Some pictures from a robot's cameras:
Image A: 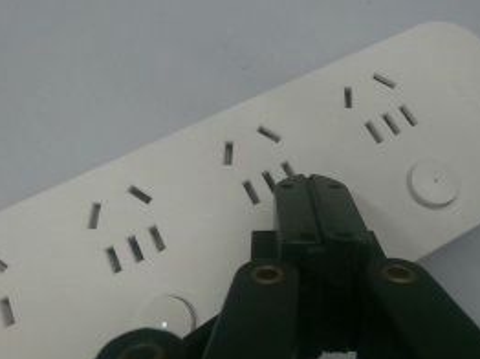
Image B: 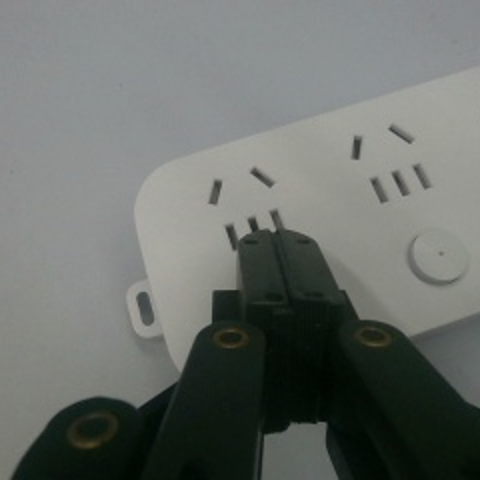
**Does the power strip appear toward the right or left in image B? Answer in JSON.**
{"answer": "right"}

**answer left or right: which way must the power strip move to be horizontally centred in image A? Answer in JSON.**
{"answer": "right"}

